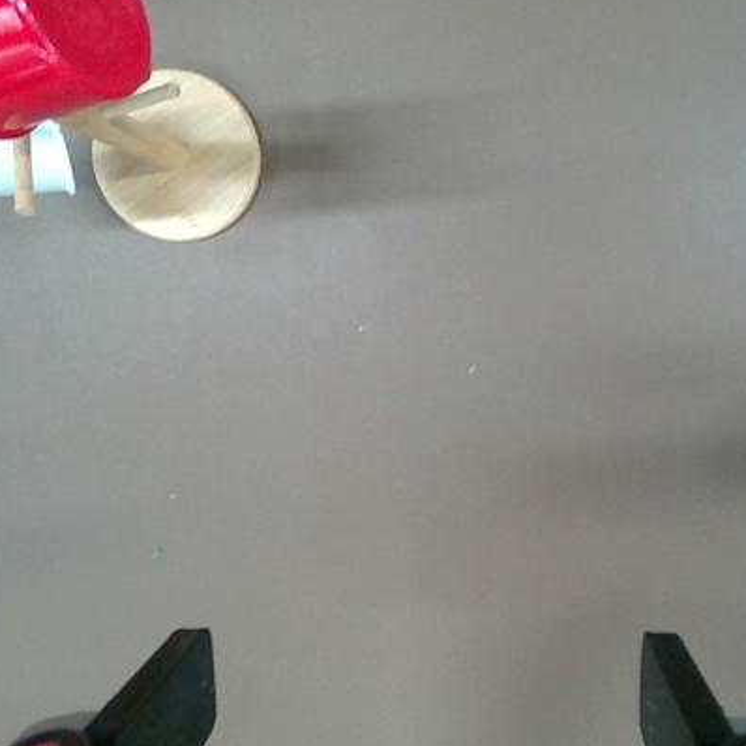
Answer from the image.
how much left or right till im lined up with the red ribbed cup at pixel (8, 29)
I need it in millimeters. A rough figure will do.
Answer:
left by 162 mm
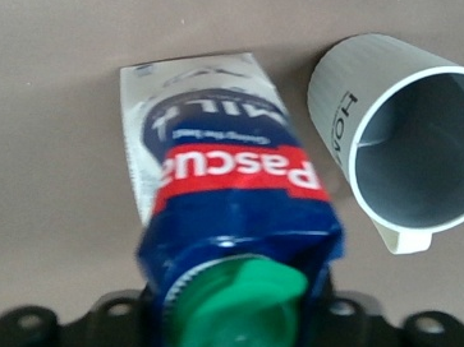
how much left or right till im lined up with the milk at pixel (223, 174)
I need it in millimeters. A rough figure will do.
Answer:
left by 5 mm
